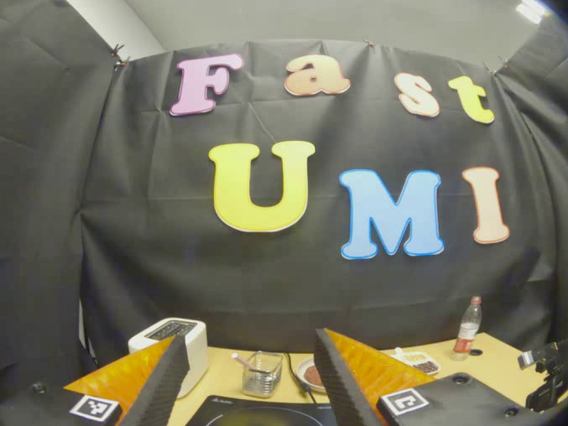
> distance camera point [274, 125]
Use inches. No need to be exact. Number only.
37
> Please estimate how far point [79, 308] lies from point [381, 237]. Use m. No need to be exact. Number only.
1.12
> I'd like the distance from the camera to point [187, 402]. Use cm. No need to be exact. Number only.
45
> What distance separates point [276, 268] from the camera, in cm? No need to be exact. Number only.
85
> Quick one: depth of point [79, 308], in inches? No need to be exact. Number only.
28
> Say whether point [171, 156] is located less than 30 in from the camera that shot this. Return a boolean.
false
